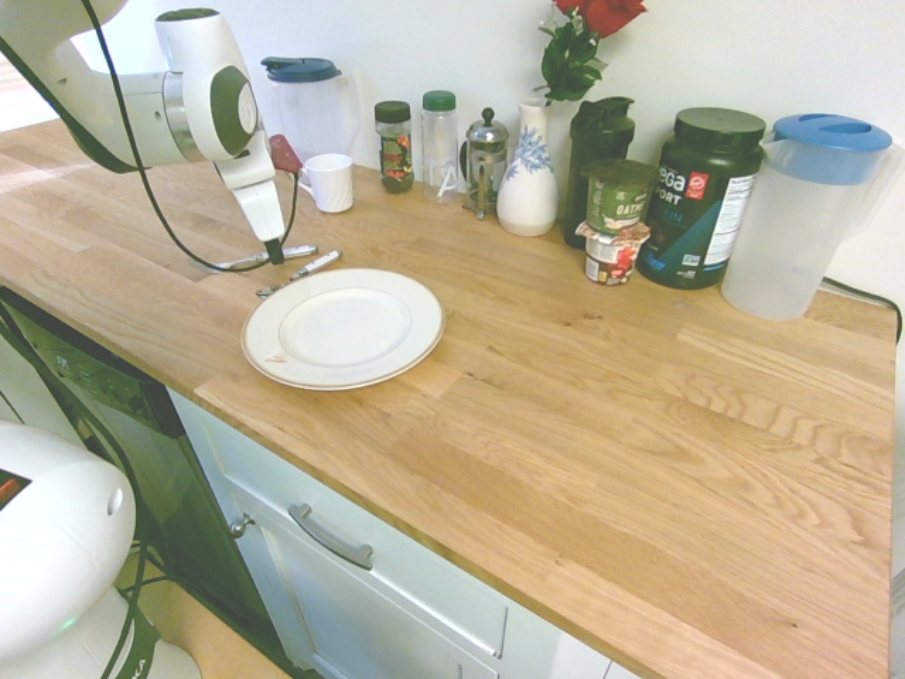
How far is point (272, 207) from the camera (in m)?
0.710
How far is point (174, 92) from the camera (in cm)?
56.5
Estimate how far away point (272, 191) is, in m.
0.702
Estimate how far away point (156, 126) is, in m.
0.572
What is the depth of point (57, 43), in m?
0.441
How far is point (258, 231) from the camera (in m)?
0.721
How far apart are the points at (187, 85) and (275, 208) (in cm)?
17.7
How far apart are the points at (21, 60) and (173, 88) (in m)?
0.129
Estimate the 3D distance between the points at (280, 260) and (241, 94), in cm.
28.4
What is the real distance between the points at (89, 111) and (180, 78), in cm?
9.1
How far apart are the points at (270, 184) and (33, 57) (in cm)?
27.2
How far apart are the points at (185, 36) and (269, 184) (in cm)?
17.6
